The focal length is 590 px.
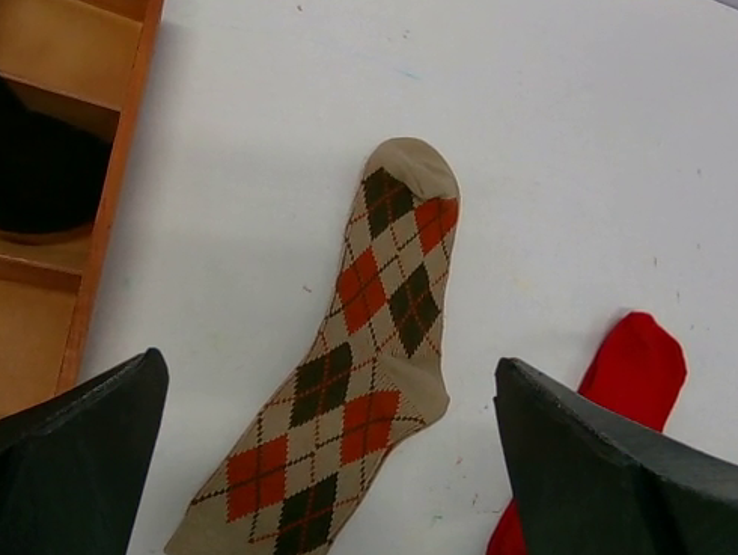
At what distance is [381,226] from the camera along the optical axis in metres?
0.381

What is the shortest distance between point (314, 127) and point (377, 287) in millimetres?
113

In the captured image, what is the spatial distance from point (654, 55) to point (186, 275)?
1.618 ft

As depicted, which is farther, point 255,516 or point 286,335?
point 286,335

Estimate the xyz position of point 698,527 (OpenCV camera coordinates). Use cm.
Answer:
(3.5, 2.7, 6.3)

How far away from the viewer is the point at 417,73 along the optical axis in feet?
1.434

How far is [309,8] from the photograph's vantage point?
407 mm

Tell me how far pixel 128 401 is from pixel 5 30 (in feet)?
0.944

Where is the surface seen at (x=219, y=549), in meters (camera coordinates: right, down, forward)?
(-0.076, 0.138, 0.291)

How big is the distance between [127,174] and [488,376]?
26.3cm

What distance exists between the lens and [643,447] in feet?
0.293

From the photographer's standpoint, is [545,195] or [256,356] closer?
[256,356]

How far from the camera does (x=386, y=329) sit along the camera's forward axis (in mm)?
365

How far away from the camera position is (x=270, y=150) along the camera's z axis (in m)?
0.370

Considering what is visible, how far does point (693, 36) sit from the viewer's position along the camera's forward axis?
0.607m

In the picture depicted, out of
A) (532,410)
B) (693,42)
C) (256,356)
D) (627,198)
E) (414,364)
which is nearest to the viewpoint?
(532,410)

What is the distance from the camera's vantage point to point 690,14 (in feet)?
2.016

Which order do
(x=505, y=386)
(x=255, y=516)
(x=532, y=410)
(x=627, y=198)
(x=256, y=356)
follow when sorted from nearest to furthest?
1. (x=532, y=410)
2. (x=505, y=386)
3. (x=255, y=516)
4. (x=256, y=356)
5. (x=627, y=198)

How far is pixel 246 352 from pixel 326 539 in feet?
0.373

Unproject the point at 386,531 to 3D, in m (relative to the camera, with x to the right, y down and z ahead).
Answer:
(0.010, 0.152, 0.347)

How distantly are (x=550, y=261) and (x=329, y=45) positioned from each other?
0.740ft

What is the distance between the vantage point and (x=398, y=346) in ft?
1.199

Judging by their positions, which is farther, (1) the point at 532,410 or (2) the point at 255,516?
(2) the point at 255,516
